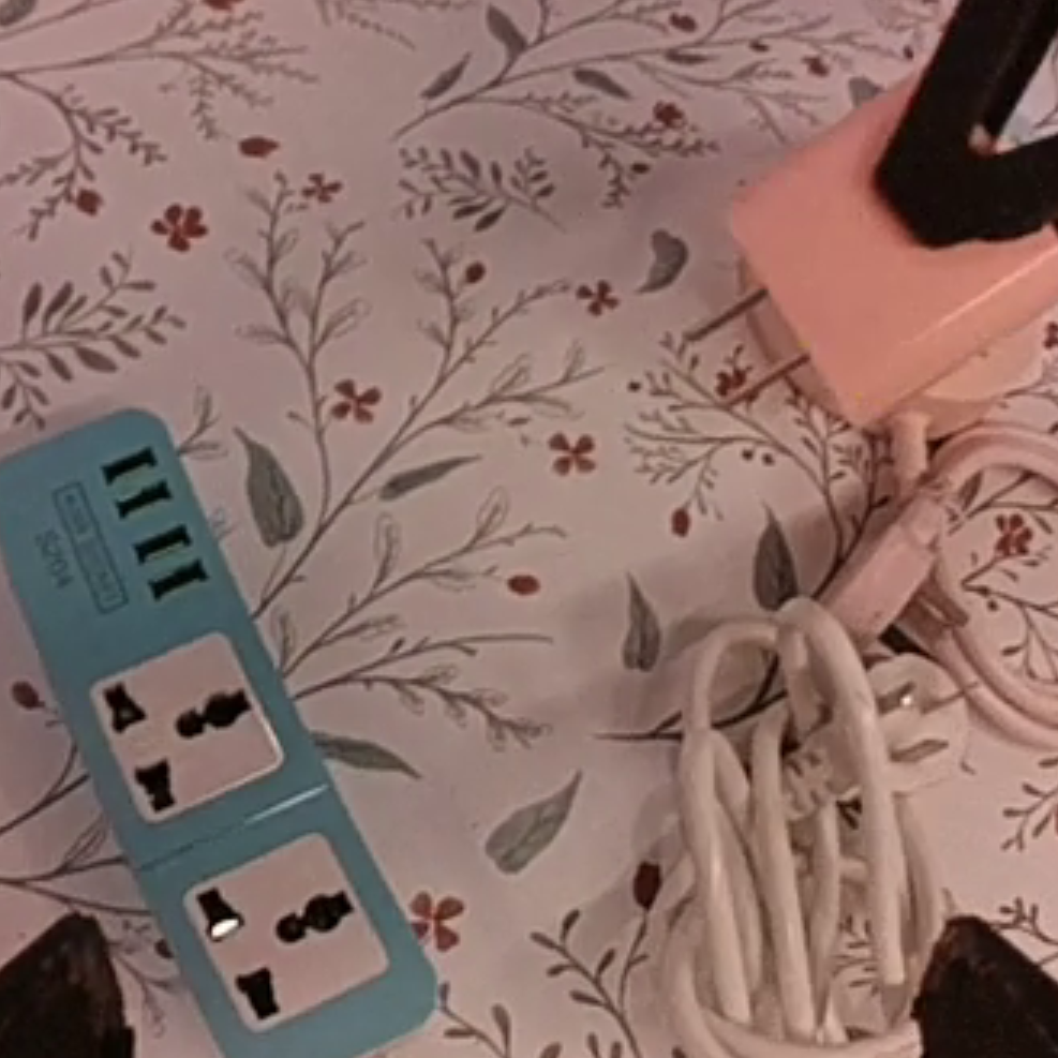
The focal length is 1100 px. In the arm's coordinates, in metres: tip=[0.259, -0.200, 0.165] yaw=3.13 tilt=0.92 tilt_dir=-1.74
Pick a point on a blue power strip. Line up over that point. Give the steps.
Blue power strip: at (303, 959)
Where the gripper would land: (390, 966)
Offset right in the picture ≈ -0.018 m
Offset up in the picture ≈ 0.000 m
Picture right, in the arm's axes = (cos(yaw), sin(yaw)) = (cos(3.13), sin(3.13)) = (-1.000, 0.012)
Picture up, in the arm's axes = (-sin(yaw), cos(yaw)) = (-0.012, -1.000)
Move = offset right · picture right + offset up · picture up = -0.018 · (-1.000, 0.012) + 0.000 · (-0.012, -1.000) = (0.018, 0.000) m
Goal = tip + move = (0.259, -0.200) + (0.018, 0.000) = (0.277, -0.200) m
Distance to move = √(0.018² + 0.000²) = 0.018 m
Lined up before the move (within 0.02 m)? 0.018 < 0.02, so yes
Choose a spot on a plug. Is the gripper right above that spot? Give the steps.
Plug: at (873, 316)
Where the gripper would land: (390, 966)
Offset right in the picture ≈ 0.055 m
Offset up in the picture ≈ 0.090 m
Picture right, in the arm's axes = (cos(yaw), sin(yaw)) = (cos(3.13), sin(3.13)) = (-1.000, 0.012)
Picture up, in the arm's axes = (-sin(yaw), cos(yaw)) = (-0.012, -1.000)
Move = offset right · picture right + offset up · picture up = 0.055 · (-1.000, 0.012) + 0.090 · (-0.012, -1.000) = (-0.056, -0.089) m
Goal = tip + move = (0.259, -0.200) + (-0.056, -0.089) = (0.203, -0.289) m
Distance to move = √((-0.056)² + (-0.089)²) = 0.105 m
Lined up (within 0.02 m)? 0.105 ≥ 0.02, so no
